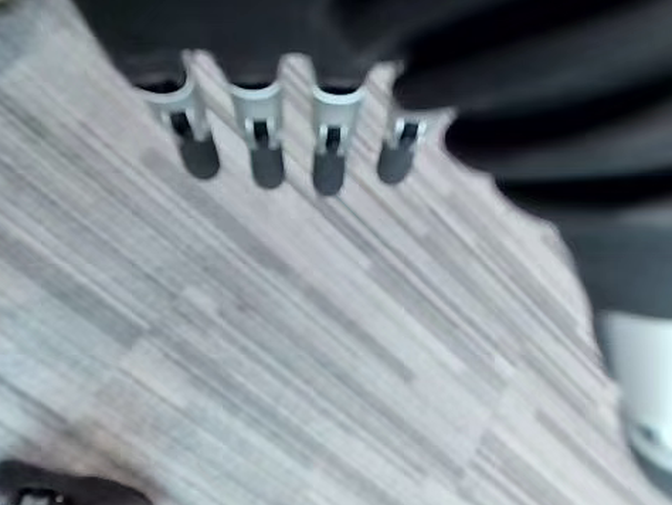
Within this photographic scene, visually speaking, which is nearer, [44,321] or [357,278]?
[44,321]

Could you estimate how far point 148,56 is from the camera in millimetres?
82

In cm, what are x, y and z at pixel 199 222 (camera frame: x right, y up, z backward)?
(-20.1, 4.4, -62.0)

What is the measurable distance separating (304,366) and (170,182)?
0.337 meters

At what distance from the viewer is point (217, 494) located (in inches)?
22.54

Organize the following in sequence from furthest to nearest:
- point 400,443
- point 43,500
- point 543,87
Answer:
point 400,443 → point 43,500 → point 543,87

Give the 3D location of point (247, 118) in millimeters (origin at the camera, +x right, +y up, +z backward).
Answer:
(-26, 39, -125)

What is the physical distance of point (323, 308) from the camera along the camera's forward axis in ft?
2.232

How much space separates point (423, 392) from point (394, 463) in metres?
0.121

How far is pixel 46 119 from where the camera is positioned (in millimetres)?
556

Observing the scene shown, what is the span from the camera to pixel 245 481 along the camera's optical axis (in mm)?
590

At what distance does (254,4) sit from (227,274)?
22.82 inches

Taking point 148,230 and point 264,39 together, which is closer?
point 264,39

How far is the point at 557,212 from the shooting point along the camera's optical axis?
80 millimetres

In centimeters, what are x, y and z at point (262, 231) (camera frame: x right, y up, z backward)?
(-11.4, 3.1, -66.0)

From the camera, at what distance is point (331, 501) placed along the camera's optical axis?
63.5 cm

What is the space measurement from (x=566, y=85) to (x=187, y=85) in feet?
0.365

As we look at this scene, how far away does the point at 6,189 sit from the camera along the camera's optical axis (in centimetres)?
52.5

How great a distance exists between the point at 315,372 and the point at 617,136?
63.1 cm

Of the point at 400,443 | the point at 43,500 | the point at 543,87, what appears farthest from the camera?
the point at 400,443

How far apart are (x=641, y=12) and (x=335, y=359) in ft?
2.149

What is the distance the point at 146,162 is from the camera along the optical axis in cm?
60.2

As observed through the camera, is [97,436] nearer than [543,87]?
No
